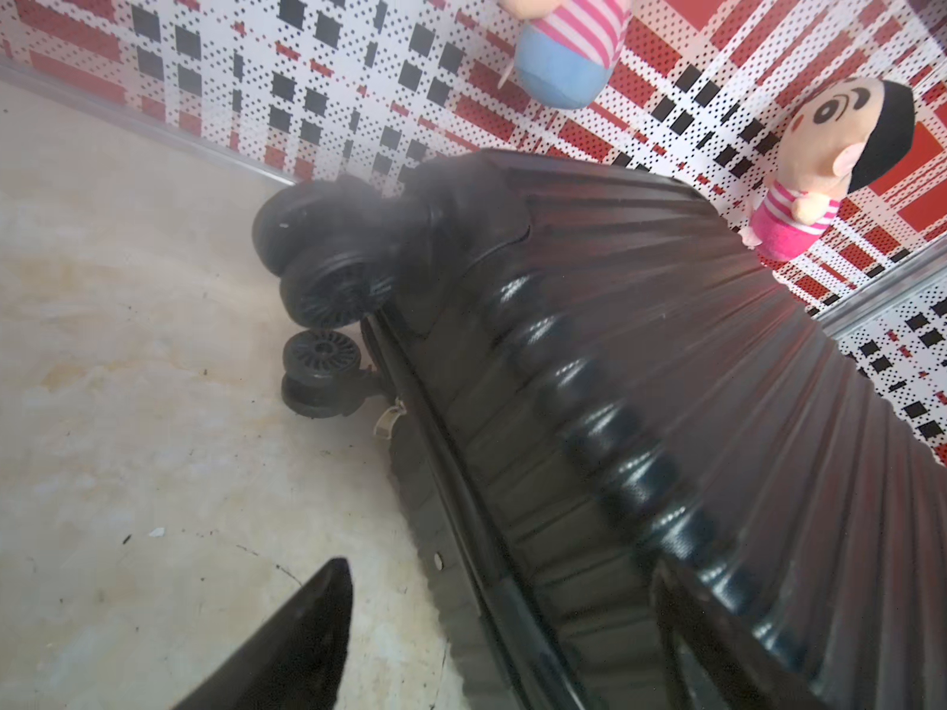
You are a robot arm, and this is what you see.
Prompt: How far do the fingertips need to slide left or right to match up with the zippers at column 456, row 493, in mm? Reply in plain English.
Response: To line the gripper up with the zippers at column 456, row 493, it needs to move 21 millimetres left.

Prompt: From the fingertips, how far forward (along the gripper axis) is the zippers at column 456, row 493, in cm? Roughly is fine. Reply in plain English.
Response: For the fingertips to be even with the zippers at column 456, row 493, the arm must advance 8 centimetres.

